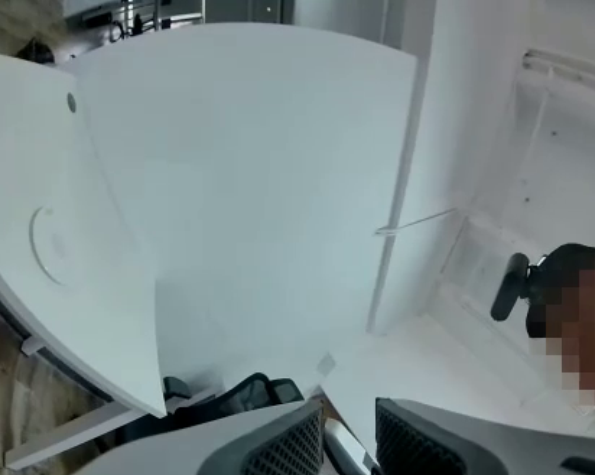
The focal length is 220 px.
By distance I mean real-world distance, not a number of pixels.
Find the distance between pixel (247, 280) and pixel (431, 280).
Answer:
About 6.7 feet
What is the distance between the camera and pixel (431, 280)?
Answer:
About 7.1 feet
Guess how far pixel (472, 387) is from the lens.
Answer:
About 4.9 feet
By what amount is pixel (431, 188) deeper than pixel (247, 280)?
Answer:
About 0.8 feet
